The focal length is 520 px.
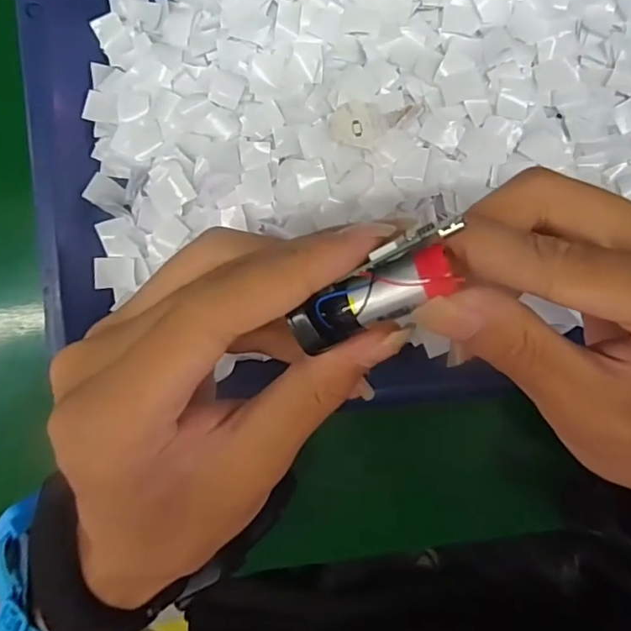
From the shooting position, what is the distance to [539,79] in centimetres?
23.0

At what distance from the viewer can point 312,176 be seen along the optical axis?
0.823 feet

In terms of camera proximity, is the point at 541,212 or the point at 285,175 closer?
the point at 541,212

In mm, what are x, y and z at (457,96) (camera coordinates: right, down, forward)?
(69, -107, 231)

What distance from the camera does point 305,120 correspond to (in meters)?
0.247

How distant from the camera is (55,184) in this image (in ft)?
0.834

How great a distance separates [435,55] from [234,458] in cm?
19.9

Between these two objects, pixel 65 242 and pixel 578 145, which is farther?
pixel 65 242

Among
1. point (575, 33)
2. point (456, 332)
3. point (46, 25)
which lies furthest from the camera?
point (46, 25)

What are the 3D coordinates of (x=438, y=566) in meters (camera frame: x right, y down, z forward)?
(0.081, 0.155, 0.363)

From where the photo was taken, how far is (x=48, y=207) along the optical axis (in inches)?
9.96

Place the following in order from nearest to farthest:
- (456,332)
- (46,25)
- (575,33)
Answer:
1. (456,332)
2. (575,33)
3. (46,25)

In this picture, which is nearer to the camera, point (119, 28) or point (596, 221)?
point (596, 221)

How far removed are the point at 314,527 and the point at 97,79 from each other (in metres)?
0.265

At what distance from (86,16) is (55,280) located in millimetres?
133

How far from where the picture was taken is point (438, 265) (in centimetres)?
12.9

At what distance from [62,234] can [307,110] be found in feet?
0.428

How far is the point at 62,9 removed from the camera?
0.245 m

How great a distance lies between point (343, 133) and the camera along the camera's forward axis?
0.792 ft

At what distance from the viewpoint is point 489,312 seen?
132mm

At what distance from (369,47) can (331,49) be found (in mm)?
20

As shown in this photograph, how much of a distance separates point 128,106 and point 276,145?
0.248ft

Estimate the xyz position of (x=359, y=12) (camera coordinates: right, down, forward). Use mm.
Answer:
(21, -152, 235)
